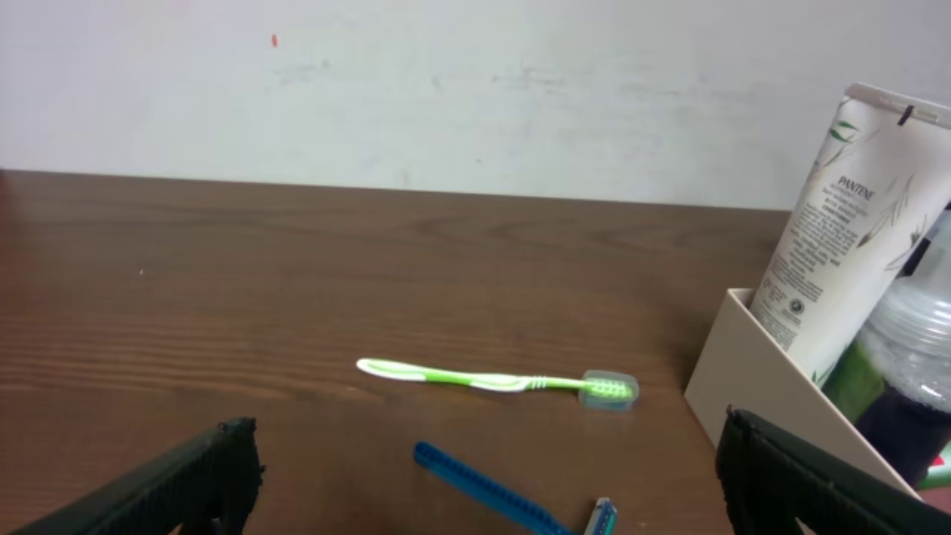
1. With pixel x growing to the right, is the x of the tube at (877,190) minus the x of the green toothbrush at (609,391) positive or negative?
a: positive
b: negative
a
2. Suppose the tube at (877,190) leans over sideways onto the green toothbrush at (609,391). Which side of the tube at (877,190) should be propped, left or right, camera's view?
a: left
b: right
a
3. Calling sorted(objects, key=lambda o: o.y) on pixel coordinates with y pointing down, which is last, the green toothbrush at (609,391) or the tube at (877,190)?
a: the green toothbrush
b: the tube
a
